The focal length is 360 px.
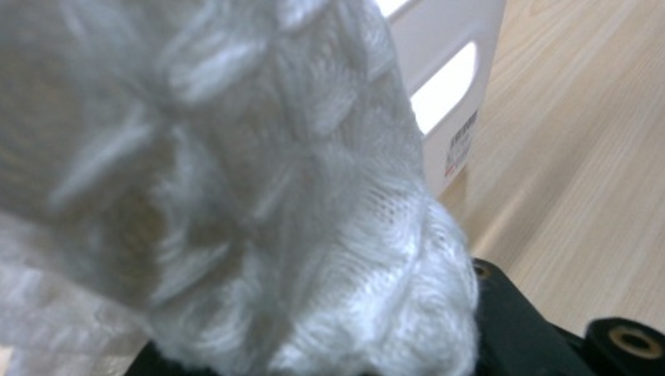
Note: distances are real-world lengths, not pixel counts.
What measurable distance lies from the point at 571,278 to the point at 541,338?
0.150 meters

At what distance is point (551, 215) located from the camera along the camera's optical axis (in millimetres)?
201

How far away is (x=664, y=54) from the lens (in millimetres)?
253

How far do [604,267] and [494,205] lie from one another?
61 mm

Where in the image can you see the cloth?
(236, 195)

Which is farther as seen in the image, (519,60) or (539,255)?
(519,60)

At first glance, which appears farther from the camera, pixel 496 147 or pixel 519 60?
pixel 519 60

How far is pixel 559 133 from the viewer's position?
0.232 metres

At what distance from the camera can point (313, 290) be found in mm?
60

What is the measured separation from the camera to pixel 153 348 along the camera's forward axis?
0.204ft

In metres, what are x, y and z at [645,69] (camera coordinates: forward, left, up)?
(0.249, -0.221, 0.084)

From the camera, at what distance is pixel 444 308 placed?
61 mm

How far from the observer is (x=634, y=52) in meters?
0.259

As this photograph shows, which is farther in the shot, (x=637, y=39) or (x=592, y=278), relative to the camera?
(x=637, y=39)

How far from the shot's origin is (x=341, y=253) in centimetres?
6.2

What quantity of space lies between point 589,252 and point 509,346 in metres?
0.166

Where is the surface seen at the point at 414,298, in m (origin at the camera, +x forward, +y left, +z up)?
(0.060, -0.014, -0.019)

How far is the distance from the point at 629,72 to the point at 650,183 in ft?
0.321
